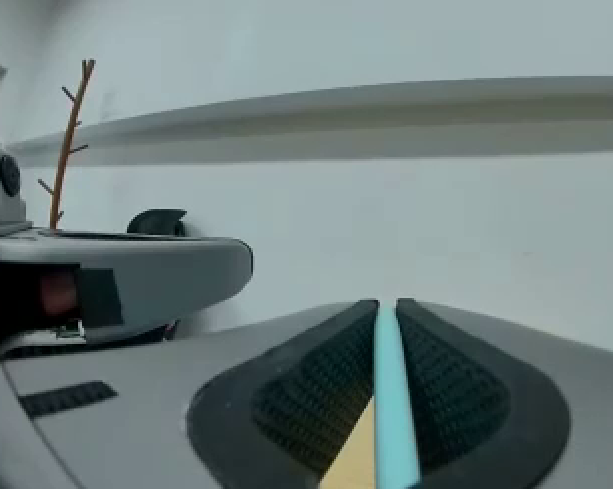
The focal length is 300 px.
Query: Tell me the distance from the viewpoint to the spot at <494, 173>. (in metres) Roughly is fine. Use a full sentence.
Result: The spot at <494, 173> is at a depth of 0.68 m.
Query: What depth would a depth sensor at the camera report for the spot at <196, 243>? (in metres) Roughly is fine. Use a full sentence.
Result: The camera is separated from the spot at <196, 243> by 0.12 m.
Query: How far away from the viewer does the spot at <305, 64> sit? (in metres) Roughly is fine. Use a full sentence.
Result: The distance between the camera and the spot at <305, 64> comes out to 0.75 m.
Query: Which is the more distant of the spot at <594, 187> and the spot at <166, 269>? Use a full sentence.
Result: Comparing the spot at <594, 187> with the spot at <166, 269>, the object at greater depth is the spot at <594, 187>.
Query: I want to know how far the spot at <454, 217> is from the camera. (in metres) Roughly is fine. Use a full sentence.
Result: The picture puts the spot at <454, 217> at a depth of 0.74 m.
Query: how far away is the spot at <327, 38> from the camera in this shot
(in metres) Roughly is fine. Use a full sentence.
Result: The spot at <327, 38> is at a depth of 0.72 m.
